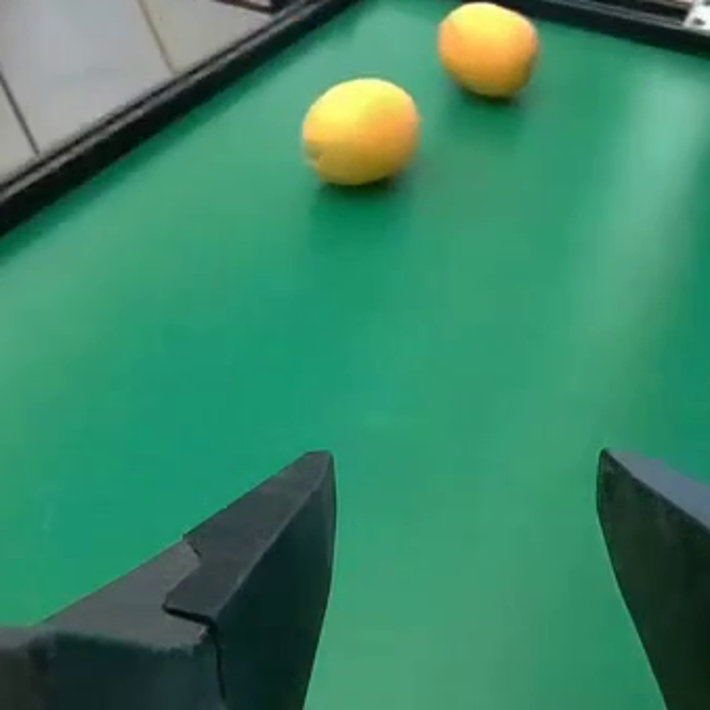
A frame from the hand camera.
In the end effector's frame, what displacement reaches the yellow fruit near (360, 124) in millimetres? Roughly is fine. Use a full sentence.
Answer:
For the tool tip to get to the yellow fruit near (360, 124), move it 34 mm to the left, 56 mm up and 307 mm forward.
